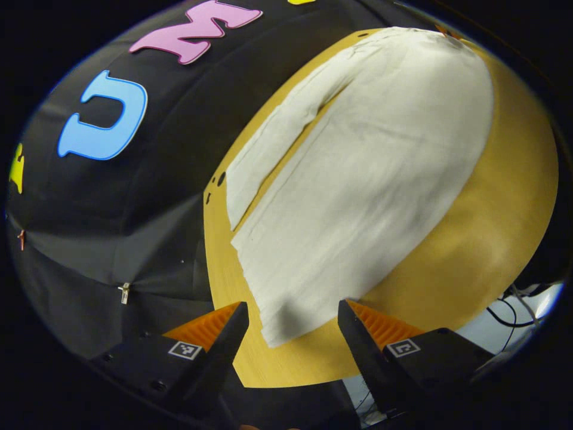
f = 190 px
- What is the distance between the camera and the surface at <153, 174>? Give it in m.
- 0.540 m.
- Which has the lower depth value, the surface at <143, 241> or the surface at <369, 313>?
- The surface at <369, 313>.
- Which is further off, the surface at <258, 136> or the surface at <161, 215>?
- The surface at <161, 215>.
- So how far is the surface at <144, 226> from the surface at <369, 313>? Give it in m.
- 0.795 m.
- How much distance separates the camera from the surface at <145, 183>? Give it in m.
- 0.541 m.
